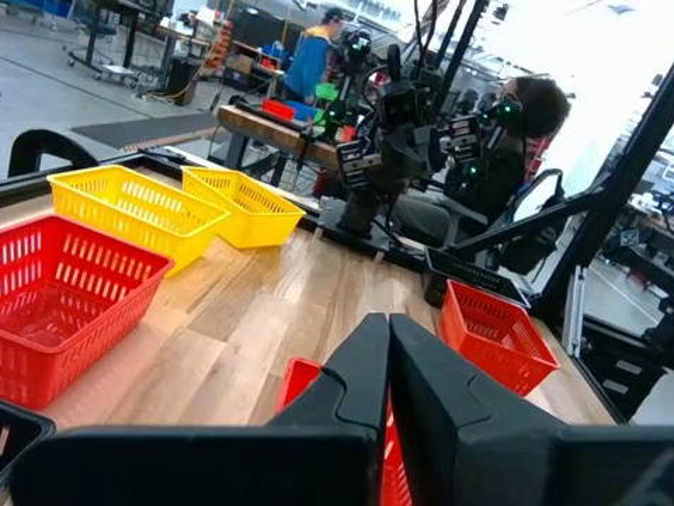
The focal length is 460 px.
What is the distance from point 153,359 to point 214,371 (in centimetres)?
4.9

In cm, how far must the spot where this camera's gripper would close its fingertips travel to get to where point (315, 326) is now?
40.0

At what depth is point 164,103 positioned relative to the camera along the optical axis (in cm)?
494.4

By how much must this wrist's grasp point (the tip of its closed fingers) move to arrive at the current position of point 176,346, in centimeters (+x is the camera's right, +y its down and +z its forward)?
(-15.1, 6.0, 28.2)

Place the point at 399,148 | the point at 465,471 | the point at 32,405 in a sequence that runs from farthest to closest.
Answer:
the point at 399,148 > the point at 32,405 > the point at 465,471

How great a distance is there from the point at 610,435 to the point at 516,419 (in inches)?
0.99

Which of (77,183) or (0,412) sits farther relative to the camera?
(77,183)

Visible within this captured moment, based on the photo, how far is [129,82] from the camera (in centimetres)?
513.5

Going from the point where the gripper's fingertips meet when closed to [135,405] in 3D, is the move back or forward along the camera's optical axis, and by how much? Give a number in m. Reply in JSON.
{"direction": "forward", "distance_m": 0.214}

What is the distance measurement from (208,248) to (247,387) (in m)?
0.251

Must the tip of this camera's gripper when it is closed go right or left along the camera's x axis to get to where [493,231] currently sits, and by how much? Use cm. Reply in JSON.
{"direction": "right", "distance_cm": 24.7}

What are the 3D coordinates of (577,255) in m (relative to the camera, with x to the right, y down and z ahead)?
(0.400, 0.003, 0.737)

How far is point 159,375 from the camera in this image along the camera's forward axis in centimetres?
35.5

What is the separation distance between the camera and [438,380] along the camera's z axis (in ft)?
0.231

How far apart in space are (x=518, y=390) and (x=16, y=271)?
0.487m

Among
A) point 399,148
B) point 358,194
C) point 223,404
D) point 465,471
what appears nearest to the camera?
point 465,471

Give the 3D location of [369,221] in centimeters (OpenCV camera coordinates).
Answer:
(5.7, -5.4, 77.3)

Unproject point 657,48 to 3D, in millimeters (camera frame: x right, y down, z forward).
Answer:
(2614, -1665, 3585)

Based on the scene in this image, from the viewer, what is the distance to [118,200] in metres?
0.557

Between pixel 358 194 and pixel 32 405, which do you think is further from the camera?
pixel 358 194

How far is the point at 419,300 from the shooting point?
674mm

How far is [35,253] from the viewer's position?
14.83 inches

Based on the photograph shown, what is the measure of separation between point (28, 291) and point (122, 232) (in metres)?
0.108

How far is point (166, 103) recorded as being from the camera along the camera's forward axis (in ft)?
16.277

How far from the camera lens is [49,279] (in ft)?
1.289

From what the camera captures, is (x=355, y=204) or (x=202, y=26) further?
(x=202, y=26)

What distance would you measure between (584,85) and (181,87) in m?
3.941
